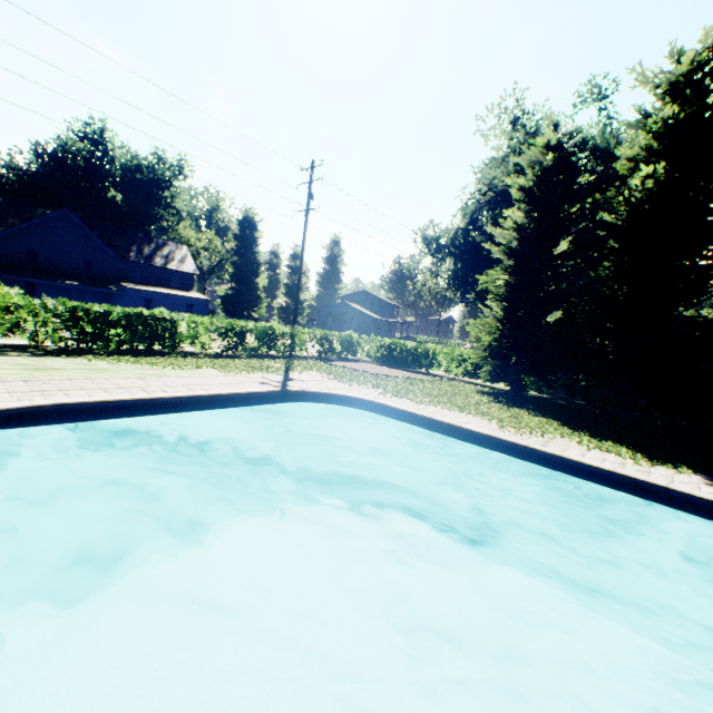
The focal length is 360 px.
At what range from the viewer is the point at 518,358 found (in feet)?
53.8

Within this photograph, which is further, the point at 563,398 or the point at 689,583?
the point at 563,398

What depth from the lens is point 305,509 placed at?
984 centimetres

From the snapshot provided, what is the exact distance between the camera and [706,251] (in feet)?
39.8

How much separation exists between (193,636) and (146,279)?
167 feet

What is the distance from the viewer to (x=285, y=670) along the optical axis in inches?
200

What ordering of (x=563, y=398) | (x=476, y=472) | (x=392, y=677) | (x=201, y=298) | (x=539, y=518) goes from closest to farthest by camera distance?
(x=392, y=677) → (x=539, y=518) → (x=476, y=472) → (x=563, y=398) → (x=201, y=298)

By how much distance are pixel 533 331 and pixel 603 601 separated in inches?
394

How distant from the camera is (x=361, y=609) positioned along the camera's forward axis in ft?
20.8

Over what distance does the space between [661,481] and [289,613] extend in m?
7.34

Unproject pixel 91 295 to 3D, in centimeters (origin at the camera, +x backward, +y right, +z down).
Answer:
(-4300, -3191, -732)

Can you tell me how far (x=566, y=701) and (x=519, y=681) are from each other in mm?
598

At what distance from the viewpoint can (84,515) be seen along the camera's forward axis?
752 centimetres

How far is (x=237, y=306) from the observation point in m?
46.0

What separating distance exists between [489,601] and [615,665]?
77.6 inches

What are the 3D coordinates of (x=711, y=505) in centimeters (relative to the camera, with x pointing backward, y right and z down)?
(-631, 628, 263)

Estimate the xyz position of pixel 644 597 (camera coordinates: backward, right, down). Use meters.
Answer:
(-6.88, 5.56, 4.65)

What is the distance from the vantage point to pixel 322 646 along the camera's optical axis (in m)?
5.52

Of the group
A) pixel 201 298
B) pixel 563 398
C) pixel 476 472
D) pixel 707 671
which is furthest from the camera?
pixel 201 298

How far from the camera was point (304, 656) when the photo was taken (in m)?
5.32

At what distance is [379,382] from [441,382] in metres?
4.02

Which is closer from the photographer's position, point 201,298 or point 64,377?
point 64,377

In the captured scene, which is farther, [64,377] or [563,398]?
[563,398]
